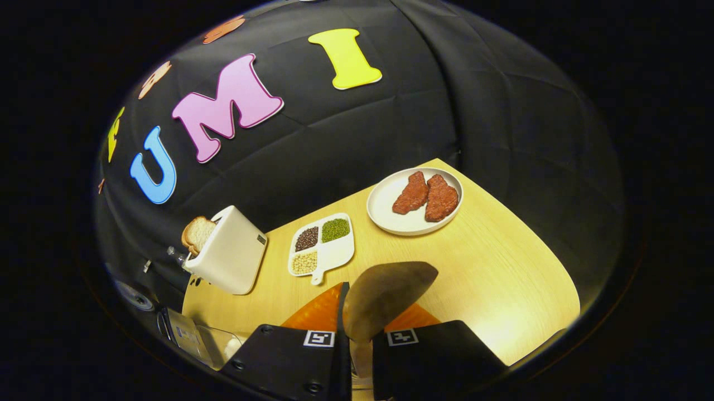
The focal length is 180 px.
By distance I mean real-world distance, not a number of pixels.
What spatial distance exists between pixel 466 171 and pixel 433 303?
28.70 inches

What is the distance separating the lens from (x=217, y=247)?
0.948 feet

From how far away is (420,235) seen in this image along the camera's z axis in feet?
1.00

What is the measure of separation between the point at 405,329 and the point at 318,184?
570 mm

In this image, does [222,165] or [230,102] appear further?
[222,165]

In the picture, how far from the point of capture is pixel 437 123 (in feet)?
1.92

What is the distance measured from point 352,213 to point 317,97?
403mm

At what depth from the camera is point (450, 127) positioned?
606 millimetres

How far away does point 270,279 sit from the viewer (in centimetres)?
34.8

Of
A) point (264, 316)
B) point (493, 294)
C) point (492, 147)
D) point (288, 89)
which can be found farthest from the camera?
point (492, 147)

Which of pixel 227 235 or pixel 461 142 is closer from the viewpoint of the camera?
pixel 227 235

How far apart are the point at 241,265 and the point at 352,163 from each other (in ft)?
1.58

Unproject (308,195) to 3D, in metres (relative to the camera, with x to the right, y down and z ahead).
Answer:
(-0.175, -0.036, 0.600)

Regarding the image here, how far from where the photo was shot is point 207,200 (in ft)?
1.57

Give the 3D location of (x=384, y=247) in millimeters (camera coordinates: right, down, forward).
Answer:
(46, 88, 315)

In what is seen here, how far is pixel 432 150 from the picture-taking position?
64.4 cm

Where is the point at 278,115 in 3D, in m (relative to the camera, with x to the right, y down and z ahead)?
(-0.238, -0.303, 0.428)

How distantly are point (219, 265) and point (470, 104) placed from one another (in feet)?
3.14

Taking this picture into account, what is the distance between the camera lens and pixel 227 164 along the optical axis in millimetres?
449

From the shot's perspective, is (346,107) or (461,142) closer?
(346,107)

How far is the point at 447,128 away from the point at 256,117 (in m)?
0.70

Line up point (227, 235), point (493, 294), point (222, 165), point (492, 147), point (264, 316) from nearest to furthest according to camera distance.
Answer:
point (493, 294), point (264, 316), point (227, 235), point (222, 165), point (492, 147)

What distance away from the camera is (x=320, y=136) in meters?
0.51
